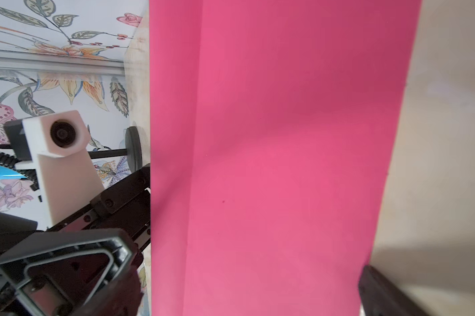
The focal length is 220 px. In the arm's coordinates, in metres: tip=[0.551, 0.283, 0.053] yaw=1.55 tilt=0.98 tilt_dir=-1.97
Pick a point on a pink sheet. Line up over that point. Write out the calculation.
Pink sheet: pixel (315, 118)
Going straight down, the gripper lands at: (303, 256)
Offset right in the picture ≈ 0.007 m
Offset up in the picture ≈ 0.065 m
Picture right, in the arm's axes = (cos(yaw), sin(yaw)) = (cos(1.55), sin(1.55)) = (0.021, 1.000)
Picture up, in the arm's axes = (-sin(yaw), cos(yaw)) = (-1.000, 0.021)
Move = offset right · picture right + offset up · picture up = 0.007 · (0.021, 1.000) + 0.065 · (-1.000, 0.021) = (-0.065, 0.008) m
Target = tip + move = (0.551, 0.283) + (-0.065, 0.008) = (0.486, 0.291) m
Length of the move = √((-0.065)² + 0.008²) = 0.065 m
Lined up before moving (within 0.02 m)? 0.065 ≥ 0.02, so no
